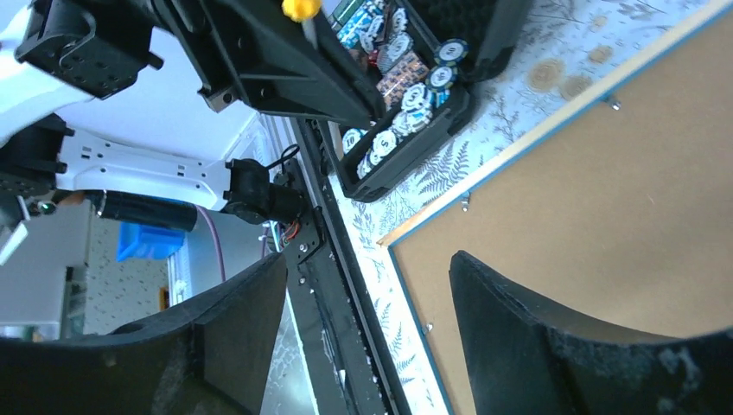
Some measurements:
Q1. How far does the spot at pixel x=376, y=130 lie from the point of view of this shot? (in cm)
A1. approx. 50.5 centimeters

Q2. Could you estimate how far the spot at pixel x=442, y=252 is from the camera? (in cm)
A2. approx. 44.5 centimeters

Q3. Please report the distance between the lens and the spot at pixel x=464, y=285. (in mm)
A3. approx. 125 millimeters

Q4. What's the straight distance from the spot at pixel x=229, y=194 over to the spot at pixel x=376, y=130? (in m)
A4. approx. 0.230 meters

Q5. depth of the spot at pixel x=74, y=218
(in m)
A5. approx. 2.208 meters

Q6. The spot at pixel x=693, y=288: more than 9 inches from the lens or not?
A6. yes

